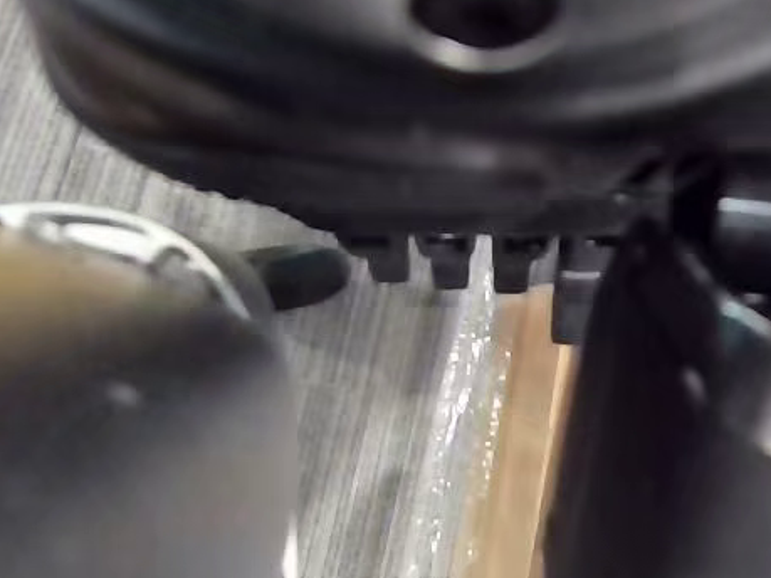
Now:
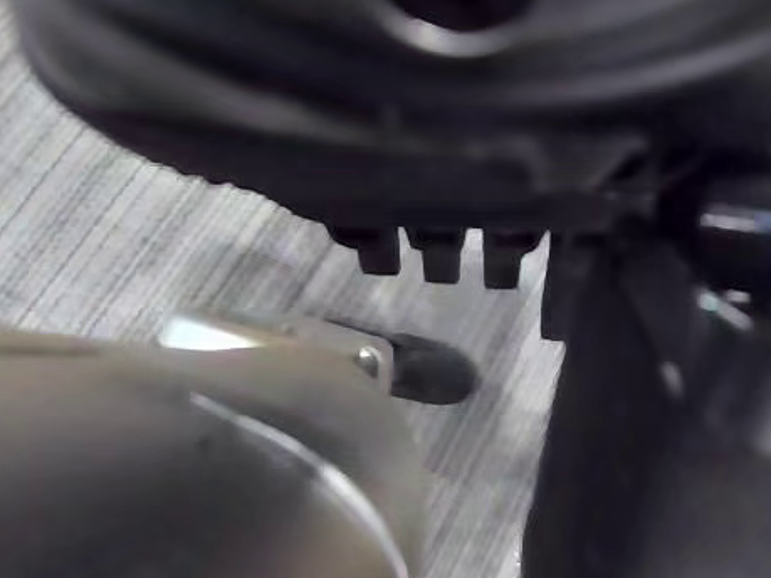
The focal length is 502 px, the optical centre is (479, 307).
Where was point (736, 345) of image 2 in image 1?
on the gripper
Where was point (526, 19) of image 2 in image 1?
moved
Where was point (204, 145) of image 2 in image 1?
on the gripper
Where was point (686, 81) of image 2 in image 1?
moved
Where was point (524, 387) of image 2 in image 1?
hidden
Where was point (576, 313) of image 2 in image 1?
on the gripper
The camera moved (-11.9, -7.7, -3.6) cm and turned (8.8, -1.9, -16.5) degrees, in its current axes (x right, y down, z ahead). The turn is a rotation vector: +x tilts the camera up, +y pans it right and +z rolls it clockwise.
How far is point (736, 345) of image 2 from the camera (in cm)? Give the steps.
Same point in image 1: it moves with the camera, so can't triangulate
Depth by eye: about 4.3 cm
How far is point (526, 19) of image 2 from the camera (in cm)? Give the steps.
Same point in image 1: it moved, so can't triangulate
Depth by eye: about 4.3 cm
